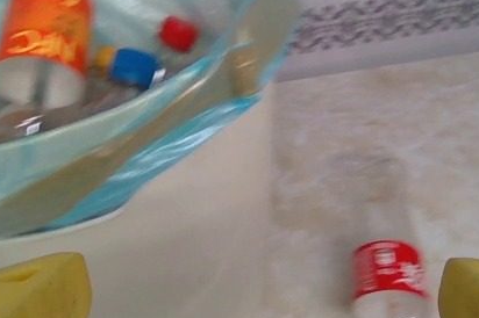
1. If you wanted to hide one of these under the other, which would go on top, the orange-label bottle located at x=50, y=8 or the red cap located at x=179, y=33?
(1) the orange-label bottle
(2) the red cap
1
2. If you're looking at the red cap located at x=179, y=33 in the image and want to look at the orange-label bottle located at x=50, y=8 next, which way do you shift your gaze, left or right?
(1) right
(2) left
2
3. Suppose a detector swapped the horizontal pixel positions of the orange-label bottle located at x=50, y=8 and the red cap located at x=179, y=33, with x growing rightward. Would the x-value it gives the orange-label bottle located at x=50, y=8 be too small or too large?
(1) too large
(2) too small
1
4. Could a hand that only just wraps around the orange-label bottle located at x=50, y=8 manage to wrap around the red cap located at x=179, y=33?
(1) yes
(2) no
1
